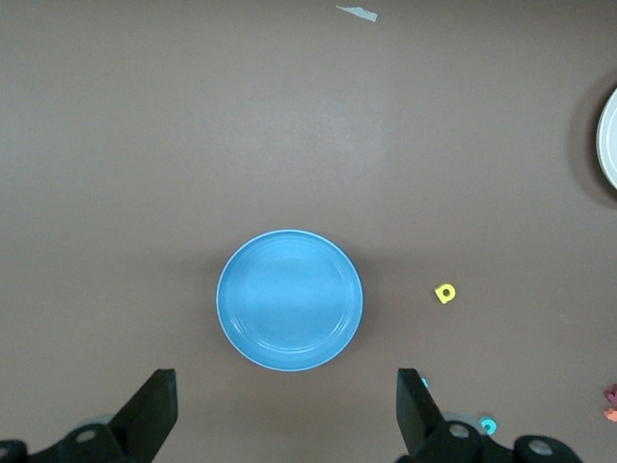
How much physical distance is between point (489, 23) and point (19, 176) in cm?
66.6

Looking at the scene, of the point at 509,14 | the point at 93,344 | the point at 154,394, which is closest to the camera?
the point at 154,394

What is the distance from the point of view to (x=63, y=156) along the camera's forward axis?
50.6cm

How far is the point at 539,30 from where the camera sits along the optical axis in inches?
19.29

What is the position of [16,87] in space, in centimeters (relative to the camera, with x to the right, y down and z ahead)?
(-39.3, -19.8, 49.4)

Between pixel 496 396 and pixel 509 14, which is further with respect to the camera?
pixel 496 396

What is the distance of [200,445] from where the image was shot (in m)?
0.559

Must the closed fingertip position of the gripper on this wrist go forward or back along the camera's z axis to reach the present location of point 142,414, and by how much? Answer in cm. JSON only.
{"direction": "back", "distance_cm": 4.5}

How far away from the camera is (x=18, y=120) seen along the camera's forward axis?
500 mm

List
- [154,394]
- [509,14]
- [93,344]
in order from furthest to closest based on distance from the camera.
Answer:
[93,344] → [509,14] → [154,394]

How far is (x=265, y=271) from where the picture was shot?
1.715 feet

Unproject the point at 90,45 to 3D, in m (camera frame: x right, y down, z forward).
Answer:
(-0.292, -0.250, 0.488)

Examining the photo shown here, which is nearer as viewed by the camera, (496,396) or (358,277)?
(358,277)

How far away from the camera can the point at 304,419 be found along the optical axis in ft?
1.817

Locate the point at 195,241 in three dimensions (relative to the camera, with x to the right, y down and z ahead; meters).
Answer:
(-0.162, 0.008, 0.522)

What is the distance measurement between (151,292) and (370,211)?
0.330 meters

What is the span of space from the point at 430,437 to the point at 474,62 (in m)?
0.517

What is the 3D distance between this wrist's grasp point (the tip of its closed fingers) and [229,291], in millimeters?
368

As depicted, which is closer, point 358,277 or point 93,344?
point 358,277

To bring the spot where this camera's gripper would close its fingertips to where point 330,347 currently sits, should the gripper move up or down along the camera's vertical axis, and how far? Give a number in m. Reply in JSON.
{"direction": "down", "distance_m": 0.095}

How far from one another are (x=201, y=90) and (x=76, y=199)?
9.03 inches

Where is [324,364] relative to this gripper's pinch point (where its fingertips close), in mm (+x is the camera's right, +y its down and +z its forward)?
(29, 125, 379)

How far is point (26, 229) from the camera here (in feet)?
1.701

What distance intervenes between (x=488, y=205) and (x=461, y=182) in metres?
0.051

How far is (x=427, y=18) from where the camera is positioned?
487 mm

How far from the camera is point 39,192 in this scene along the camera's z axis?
51.2 cm

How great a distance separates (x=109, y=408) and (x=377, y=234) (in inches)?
18.54
